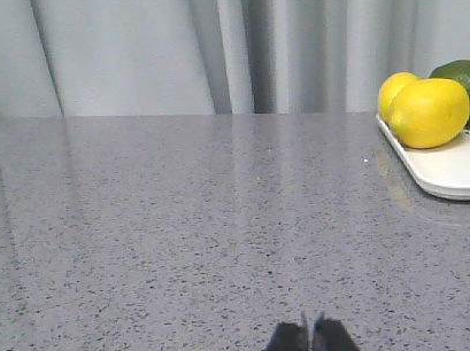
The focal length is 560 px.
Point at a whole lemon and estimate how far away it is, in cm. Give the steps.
Position in the image: (431, 109)
Edges: (391, 112), (469, 112)
Size in pixels = 469 − 391 = 78 px
Real size ≈ 7.3 cm
Distance from the camera = focal length × real size / size in pixels = 560 × 7.3 / 78 = 52.4 cm
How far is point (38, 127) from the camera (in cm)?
65.9
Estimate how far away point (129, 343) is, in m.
0.263
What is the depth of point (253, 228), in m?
0.379
